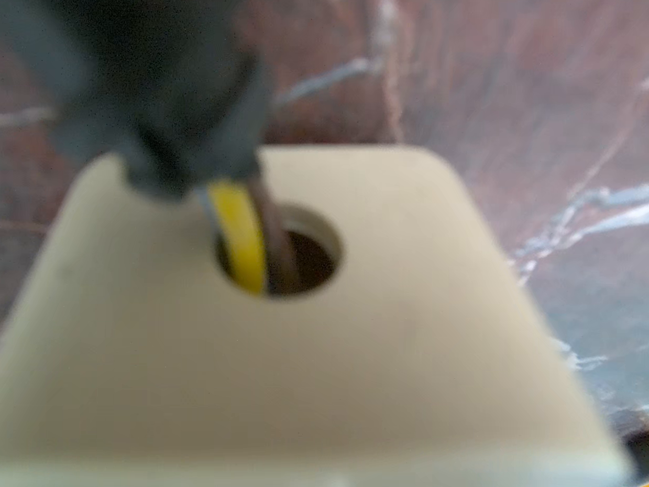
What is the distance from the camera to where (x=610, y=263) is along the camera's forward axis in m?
0.074

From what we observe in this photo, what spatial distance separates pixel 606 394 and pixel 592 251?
89 mm

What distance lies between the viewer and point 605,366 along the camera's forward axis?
0.113m

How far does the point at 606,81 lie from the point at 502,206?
0.016 meters

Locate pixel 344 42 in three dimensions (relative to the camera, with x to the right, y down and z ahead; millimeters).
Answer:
(1, -17, 34)

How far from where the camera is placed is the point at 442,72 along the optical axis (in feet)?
0.129

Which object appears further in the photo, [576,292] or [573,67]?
[576,292]

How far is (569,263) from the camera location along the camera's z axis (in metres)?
0.071

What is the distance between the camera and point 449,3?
35mm

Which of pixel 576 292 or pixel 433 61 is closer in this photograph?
pixel 433 61

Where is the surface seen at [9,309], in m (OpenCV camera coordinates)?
(-0.043, 0.008, 0.041)

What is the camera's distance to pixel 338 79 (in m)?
0.036

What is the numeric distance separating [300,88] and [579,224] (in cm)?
5.2

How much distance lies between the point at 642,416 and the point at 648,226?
0.456ft

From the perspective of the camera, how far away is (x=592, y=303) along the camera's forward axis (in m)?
0.084

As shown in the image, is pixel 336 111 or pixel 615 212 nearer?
pixel 336 111

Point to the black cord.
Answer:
(142, 115)

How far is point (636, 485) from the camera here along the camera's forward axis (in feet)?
0.654
